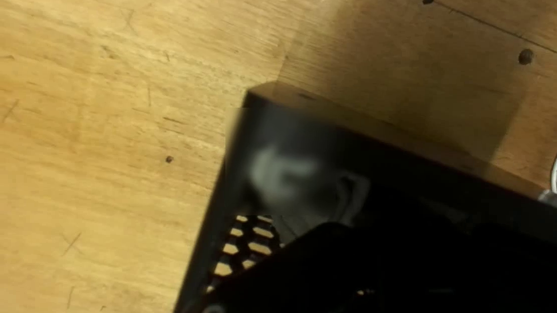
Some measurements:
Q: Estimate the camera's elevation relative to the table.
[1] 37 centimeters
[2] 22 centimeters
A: 2
